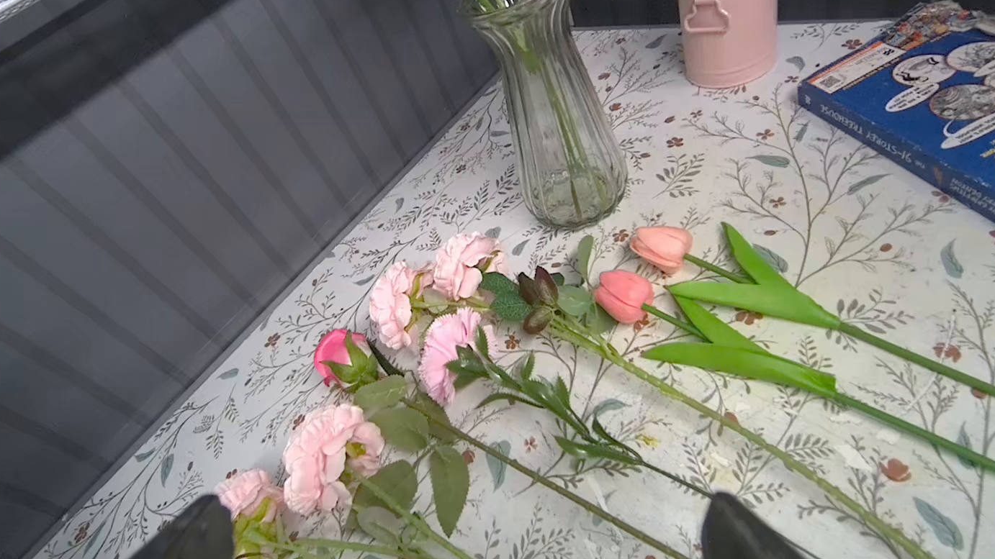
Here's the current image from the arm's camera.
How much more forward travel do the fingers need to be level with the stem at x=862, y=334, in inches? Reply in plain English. Depth-wise, along the approach, the stem at x=862, y=334 lies in front of the fingers by 7.4in.
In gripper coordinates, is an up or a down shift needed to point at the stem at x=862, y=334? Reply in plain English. To aim directly at the stem at x=862, y=334, the end effector must shift, in its own frame, down.
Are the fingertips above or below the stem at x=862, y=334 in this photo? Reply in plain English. The fingertips appear below the stem at x=862, y=334 in the photo.
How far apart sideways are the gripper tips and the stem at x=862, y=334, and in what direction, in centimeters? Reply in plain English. The lateral shift required before the jaws line up with the stem at x=862, y=334 is 25.6cm right.
